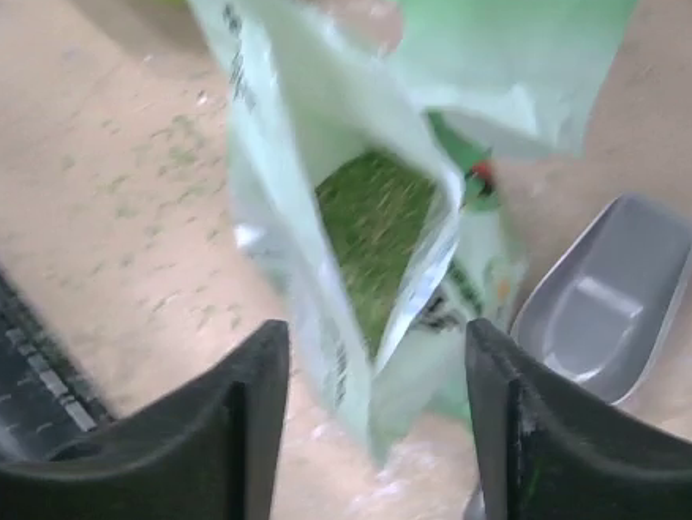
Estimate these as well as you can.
Along the viewing direction, how far away is the grey scoop near 609,294?
A. 20.8 cm B. 40.1 cm
Answer:
B
Along the viewing direction, how far away is pixel 92,324?
A. 159.8 cm B. 110.2 cm C. 76.0 cm D. 52.4 cm
Answer:
D
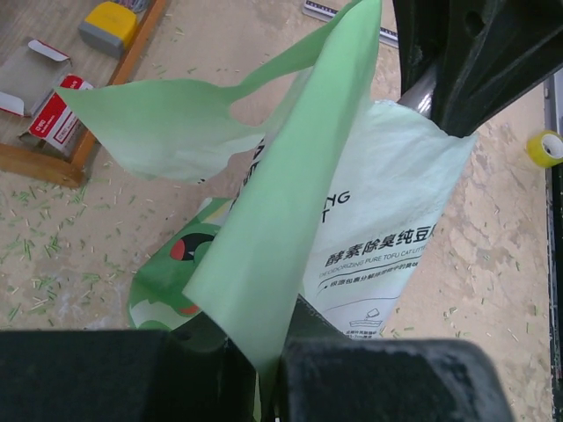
Along the viewing direction, how far away is the yellow block near 111,21?
A. 35.7 cm B. 60.2 cm
Answer:
A
Along the viewing direction, how far away is pixel 95,310?
A. 45.6 cm B. 29.8 cm C. 19.5 cm D. 69.7 cm
Answer:
B
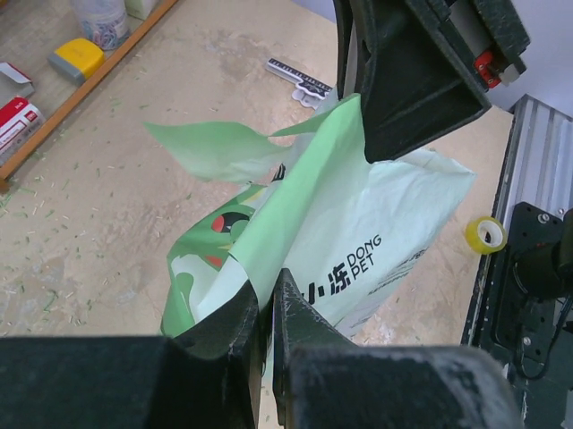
Along the viewing direction, how far away is pixel 321,172?
A. 14.1 cm B. 22.9 cm
Answer:
A
Along the viewing direction, how far away is the bag near 358,232?
A. 33.7 cm B. 18.2 cm
Answer:
B
